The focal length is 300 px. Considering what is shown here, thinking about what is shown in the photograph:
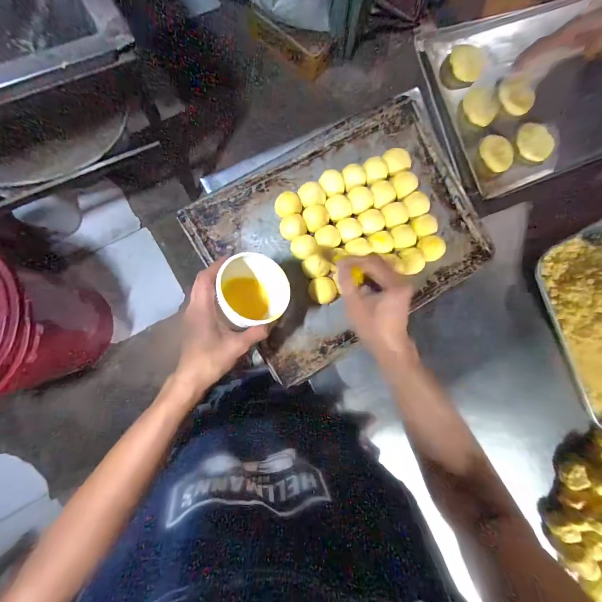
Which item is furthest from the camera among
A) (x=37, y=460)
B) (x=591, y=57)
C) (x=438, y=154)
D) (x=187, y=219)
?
(x=37, y=460)

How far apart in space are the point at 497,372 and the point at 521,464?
0.642 ft

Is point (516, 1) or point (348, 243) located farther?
point (516, 1)

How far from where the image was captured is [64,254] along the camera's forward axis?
1215 millimetres

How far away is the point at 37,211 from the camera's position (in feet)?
3.630

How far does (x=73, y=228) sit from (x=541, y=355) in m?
1.625

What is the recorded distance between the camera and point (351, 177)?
509 millimetres

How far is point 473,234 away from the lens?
55.5 cm

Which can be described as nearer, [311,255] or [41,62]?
[311,255]

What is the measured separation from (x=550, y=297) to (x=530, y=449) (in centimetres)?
32.2

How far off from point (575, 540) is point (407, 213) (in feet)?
2.320

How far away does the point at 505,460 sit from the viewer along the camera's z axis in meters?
0.639

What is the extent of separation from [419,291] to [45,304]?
142.7 centimetres

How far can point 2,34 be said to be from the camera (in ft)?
2.055

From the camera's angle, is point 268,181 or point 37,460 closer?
point 268,181

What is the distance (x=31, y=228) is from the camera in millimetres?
1110

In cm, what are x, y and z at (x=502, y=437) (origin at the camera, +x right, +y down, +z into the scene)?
(44.0, 29.7, 64.6)

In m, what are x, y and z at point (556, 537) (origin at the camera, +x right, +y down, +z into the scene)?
(0.504, 0.465, 0.584)

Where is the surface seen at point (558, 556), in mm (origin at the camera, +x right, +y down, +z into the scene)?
(510, 507, 587)

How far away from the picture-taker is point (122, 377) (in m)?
1.334

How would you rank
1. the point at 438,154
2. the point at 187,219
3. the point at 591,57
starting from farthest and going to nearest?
the point at 591,57 → the point at 438,154 → the point at 187,219

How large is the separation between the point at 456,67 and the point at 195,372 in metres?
0.736

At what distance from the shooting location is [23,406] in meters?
1.211
